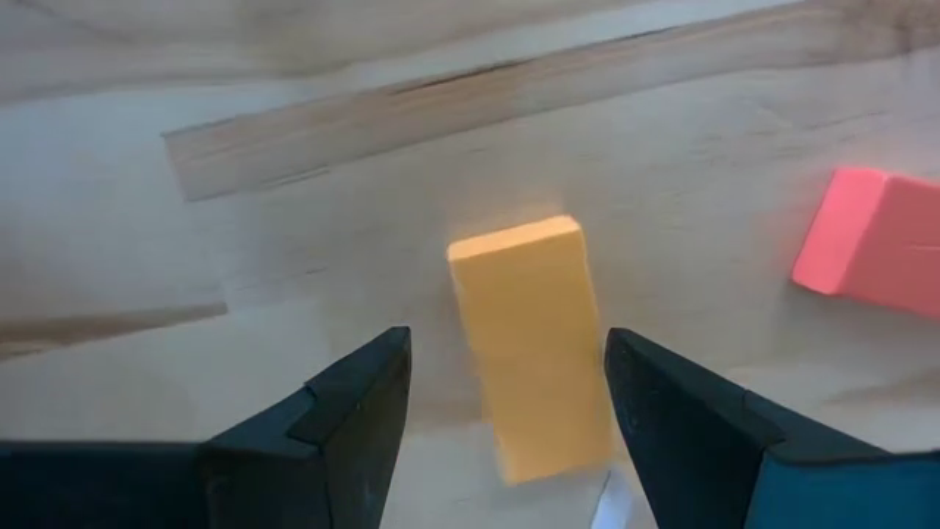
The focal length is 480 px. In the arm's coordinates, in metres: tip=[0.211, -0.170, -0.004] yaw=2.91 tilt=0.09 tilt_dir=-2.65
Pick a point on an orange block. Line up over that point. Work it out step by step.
Orange block: at (532, 346)
Where the gripper would land: (515, 347)
Gap right in the image ≈ 0.004 m
Gap up in the image ≈ 0.000 m
Image right, in the arm's axes = (cos(yaw), sin(yaw)) = (cos(2.91), sin(2.91)) = (-0.973, 0.230)
Image up, in the arm's axes = (-sin(yaw), cos(yaw)) = (-0.230, -0.973)
Move = gap right × image right + gap up × image up = 0.004 × (-0.973, 0.230) + 0.000 × (-0.230, -0.973) = (-0.004, 0.001) m
Target = tip + move = (0.211, -0.170) + (-0.004, 0.001) = (0.207, -0.169) m
Length of the move = √((-0.004)² + 0.001²) = 0.004 m
Lined up before moving (within 0.02 m)? 0.004 < 0.02, so yes
